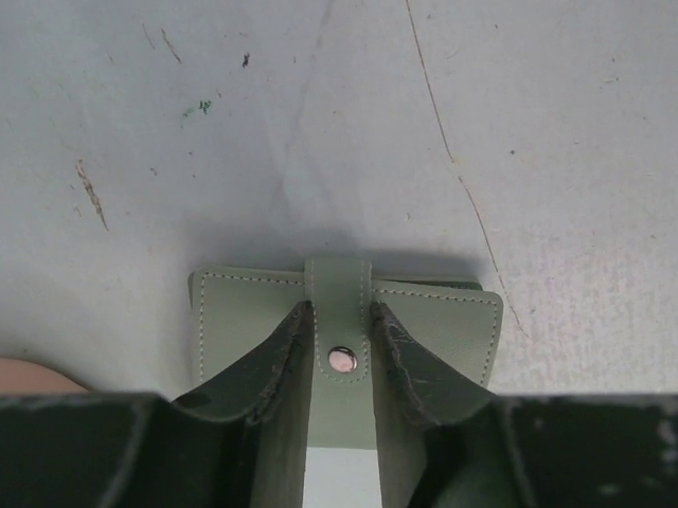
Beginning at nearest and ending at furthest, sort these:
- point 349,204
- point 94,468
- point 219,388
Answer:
point 94,468, point 219,388, point 349,204

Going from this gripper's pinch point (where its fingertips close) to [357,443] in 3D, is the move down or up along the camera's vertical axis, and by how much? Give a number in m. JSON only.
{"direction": "down", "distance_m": 0.055}

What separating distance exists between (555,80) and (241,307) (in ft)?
0.39

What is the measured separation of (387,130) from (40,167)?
11.0 centimetres

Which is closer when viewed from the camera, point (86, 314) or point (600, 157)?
point (600, 157)

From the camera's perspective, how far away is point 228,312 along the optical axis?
0.15 meters

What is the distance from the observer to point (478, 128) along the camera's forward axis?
138mm

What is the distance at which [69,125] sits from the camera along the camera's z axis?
0.456 feet

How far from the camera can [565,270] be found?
15.9 cm

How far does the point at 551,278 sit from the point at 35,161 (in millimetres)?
176

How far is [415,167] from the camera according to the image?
143 mm

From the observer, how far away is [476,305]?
0.500 ft

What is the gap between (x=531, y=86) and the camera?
0.433 feet

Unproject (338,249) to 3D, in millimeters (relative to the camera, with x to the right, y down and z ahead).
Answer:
(0, -2, 156)

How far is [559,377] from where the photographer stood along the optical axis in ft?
0.59

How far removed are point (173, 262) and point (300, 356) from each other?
75mm

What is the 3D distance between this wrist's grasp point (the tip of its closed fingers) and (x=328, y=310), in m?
0.004

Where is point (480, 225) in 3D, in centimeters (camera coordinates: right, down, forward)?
(4.7, -0.9, 15.2)

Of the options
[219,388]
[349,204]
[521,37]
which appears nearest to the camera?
[219,388]

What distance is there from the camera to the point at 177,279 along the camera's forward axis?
0.532 feet

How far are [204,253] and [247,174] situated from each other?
0.108 feet

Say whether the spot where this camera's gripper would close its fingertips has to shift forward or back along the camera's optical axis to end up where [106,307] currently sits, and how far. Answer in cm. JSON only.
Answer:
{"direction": "forward", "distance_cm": 1.9}

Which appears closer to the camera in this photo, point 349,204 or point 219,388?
point 219,388

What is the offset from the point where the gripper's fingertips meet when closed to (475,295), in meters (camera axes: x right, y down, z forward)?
(0.045, -0.004, 0.002)

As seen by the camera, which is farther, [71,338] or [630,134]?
[71,338]

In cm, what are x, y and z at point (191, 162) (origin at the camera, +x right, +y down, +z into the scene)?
(-4.6, -2.9, 14.4)
